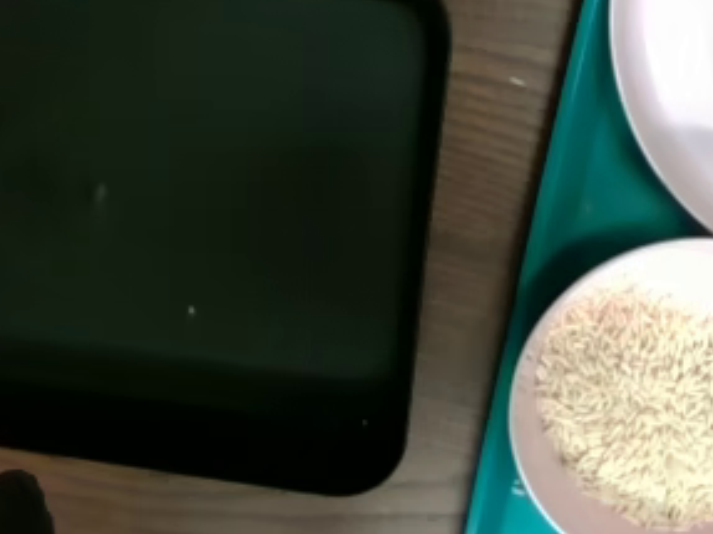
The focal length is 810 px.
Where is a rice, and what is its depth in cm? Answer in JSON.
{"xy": [669, 368], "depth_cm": 29.5}
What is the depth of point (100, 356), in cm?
32.9
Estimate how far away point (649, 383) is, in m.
0.294
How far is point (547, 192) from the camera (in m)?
0.291
